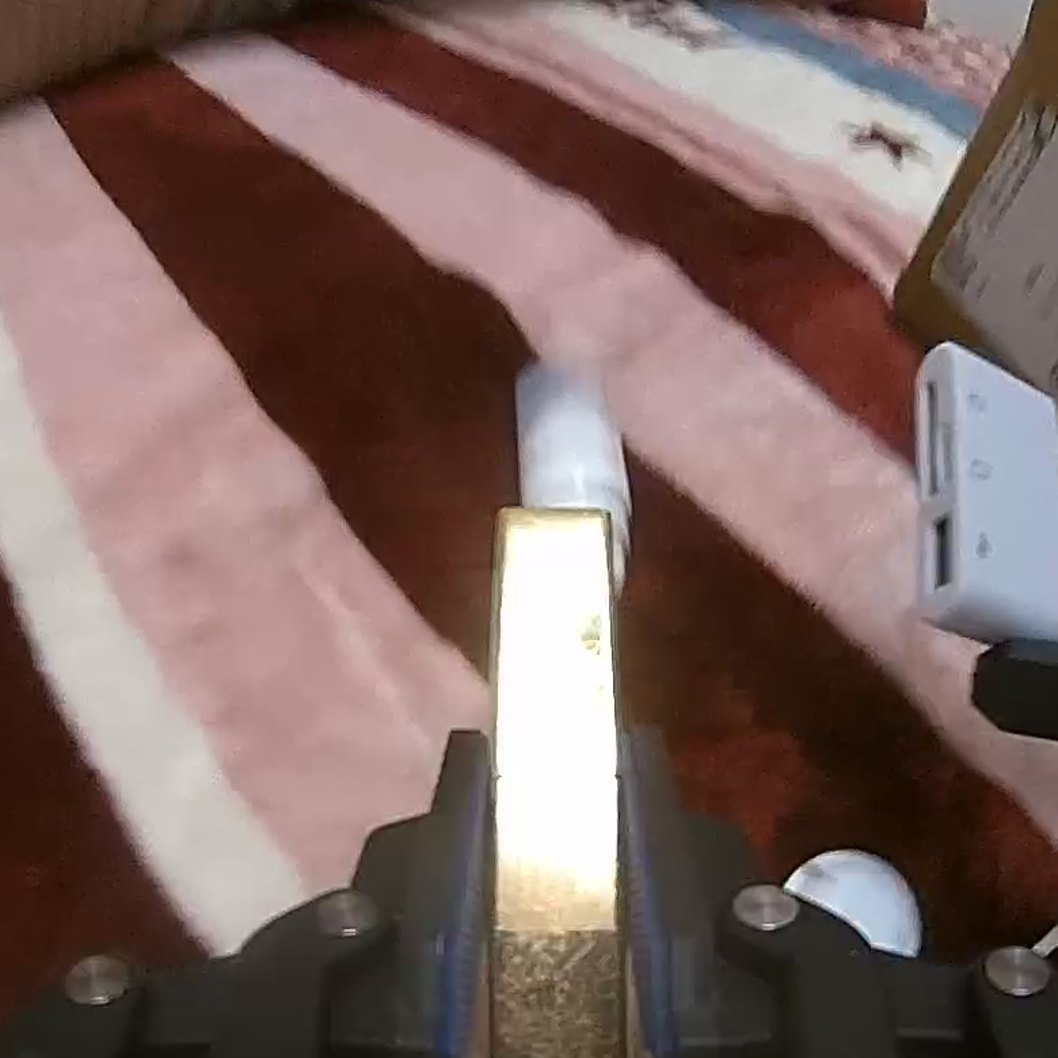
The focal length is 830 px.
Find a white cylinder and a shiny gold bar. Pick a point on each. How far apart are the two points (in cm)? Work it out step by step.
White cylinder: pixel (567, 436), depth ≈ 18.5 cm
Shiny gold bar: pixel (559, 1042), depth ≈ 9.7 cm
Difference across the image ≈ 9.0 cm
Depth difference = 18.5 - 9.7 = 8.8 cm
Straight-line distance = √(difference across the image² + depth difference²) = √(9.0² + 8.8²) = 12.6 cm
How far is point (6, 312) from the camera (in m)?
0.23
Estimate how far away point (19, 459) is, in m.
0.19
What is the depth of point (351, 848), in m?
0.14
